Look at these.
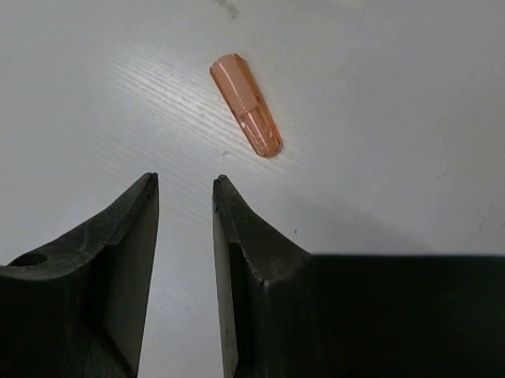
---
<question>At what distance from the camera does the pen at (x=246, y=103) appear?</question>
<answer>Roughly 322 mm.</answer>
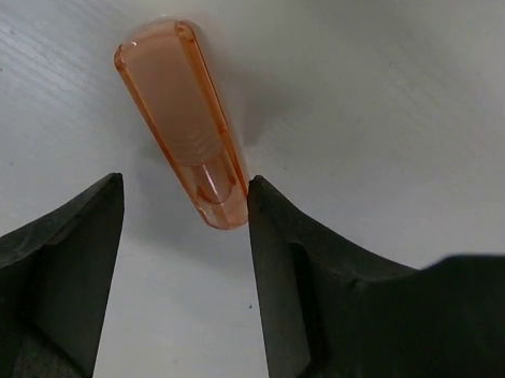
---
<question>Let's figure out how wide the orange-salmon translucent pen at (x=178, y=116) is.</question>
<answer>Roughly 25 mm.</answer>
